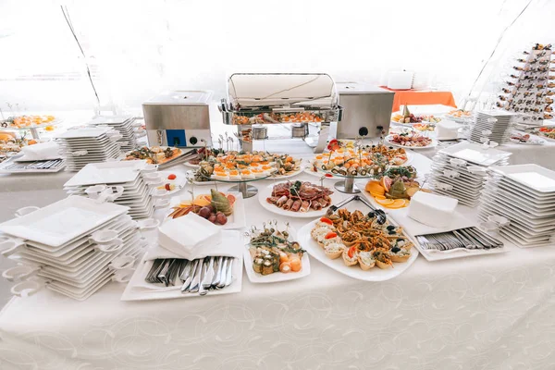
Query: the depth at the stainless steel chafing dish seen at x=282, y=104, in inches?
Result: 69.7 in, roughly.
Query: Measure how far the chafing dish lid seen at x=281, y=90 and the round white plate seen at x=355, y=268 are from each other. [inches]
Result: Best guess: 39.1 in.
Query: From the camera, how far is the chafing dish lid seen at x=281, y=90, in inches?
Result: Estimated at 70.1 in.
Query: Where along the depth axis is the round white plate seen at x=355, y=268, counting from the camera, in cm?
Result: Depth: 111.3 cm.
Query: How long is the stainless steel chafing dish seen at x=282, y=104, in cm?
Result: It measures roughly 56.7 cm.
